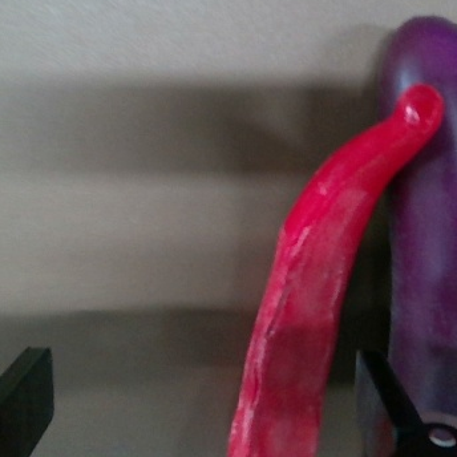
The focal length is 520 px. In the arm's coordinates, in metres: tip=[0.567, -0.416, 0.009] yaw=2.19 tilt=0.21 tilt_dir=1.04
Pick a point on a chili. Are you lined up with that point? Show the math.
Chili: at (320, 294)
Where the gripper would land: (204, 330)
Gap right in the image ≈ 0.035 m
Gap up in the image ≈ 0.025 m
Image right, in the arm's axes = (cos(yaw), sin(yaw)) = (cos(2.19), sin(2.19)) = (-0.580, 0.814)
Image up, in the arm's axes = (-sin(yaw), cos(yaw)) = (-0.814, -0.580)
Move = gap right * image right + gap up * image up = 0.035 * (-0.580, 0.814) + 0.025 * (-0.814, -0.580) = (-0.041, 0.014) m
Goal = tip + move = (0.567, -0.416) + (-0.041, 0.014) = (0.526, -0.402) m
Distance to move = sqrt((-0.041)^2 + 0.014^2) = 0.043 m
Lined up (within 0.02 m)? 0.043 >= 0.02, so no
